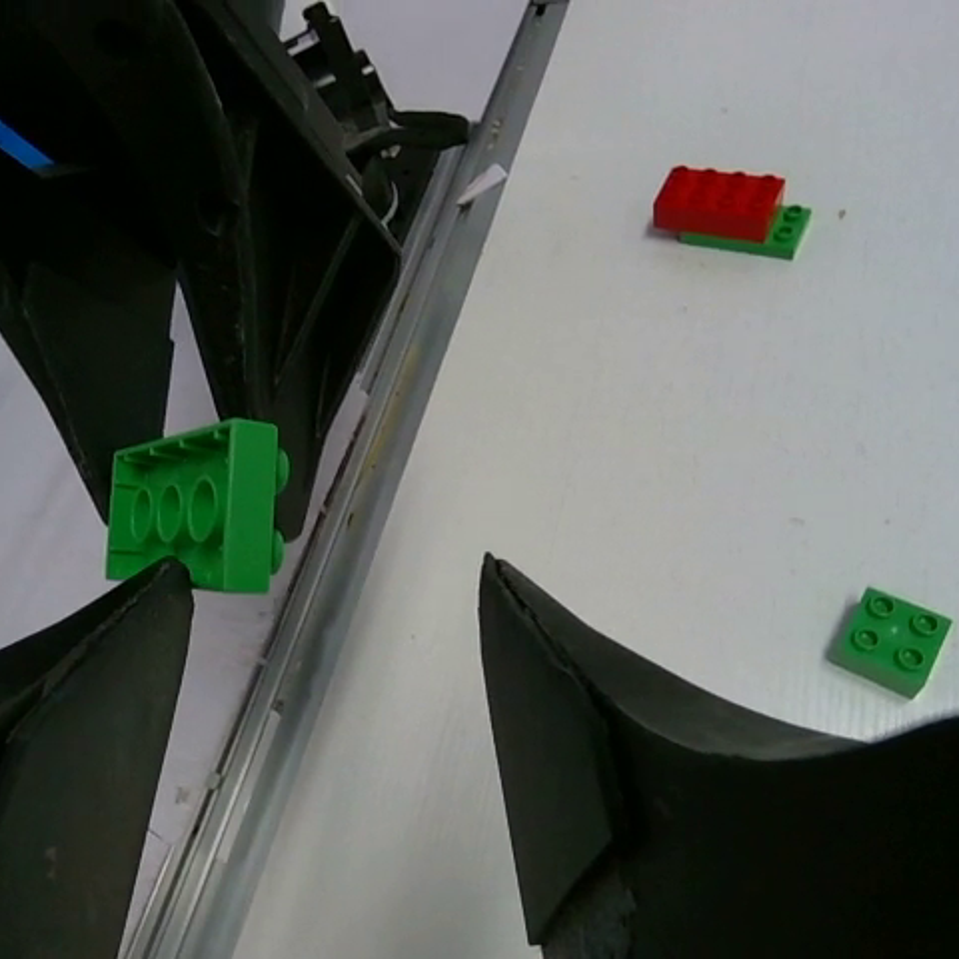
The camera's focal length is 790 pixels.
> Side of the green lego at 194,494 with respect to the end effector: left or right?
left
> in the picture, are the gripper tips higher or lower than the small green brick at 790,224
lower
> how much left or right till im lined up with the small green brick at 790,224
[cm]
24.4 cm to the right
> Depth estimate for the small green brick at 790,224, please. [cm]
43.9 cm
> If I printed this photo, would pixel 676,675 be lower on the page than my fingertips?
yes
